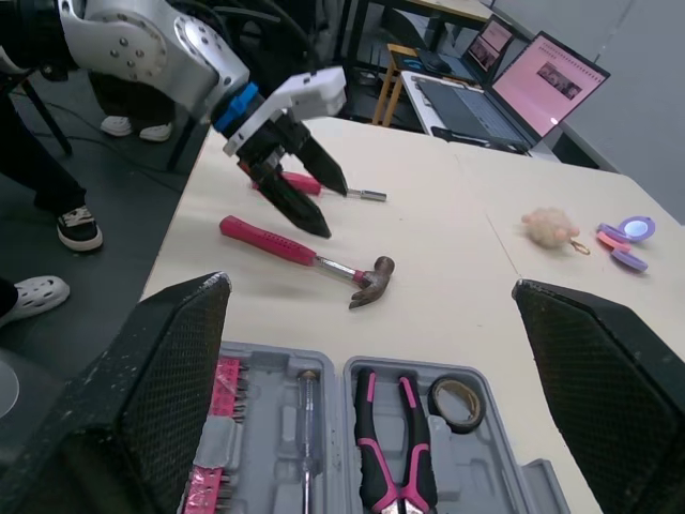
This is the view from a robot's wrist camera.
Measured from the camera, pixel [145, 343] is 65 millimeters away.
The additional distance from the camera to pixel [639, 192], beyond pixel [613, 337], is 716 millimeters.
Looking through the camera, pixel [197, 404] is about 79 millimeters away.
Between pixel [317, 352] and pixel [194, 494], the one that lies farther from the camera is pixel [317, 352].
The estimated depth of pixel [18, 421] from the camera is 338 millimeters.
